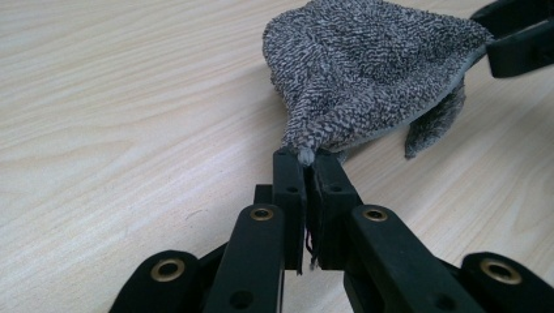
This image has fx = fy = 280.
Seen from the camera, the spot at pixel (8, 180) lies at a depth of fourteen centimetres.
Seen from the camera, the spot at pixel (39, 240) lies at a depth of thirteen centimetres.
Seen from the camera, the spot at pixel (264, 227) lies at a depth of seven centimetres.
